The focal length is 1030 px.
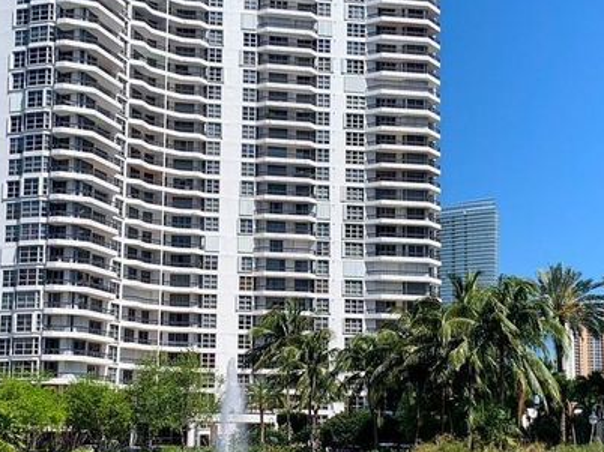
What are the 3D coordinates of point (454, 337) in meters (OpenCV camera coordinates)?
(8.73, 6.38, 58.74)

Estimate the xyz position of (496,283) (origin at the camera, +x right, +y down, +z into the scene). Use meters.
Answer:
(12.18, 3.60, 64.38)

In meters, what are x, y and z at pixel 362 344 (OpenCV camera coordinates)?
(4.54, 8.84, 76.36)

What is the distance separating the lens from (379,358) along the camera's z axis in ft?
234

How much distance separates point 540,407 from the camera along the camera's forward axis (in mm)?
67400

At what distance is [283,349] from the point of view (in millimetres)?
78934

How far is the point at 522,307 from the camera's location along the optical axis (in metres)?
60.1

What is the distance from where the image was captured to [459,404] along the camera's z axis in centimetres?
5978

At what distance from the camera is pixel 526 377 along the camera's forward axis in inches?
2301

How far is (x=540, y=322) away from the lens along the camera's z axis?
6038 cm

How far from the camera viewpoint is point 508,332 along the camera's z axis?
58.0 meters

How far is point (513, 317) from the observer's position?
6027 cm
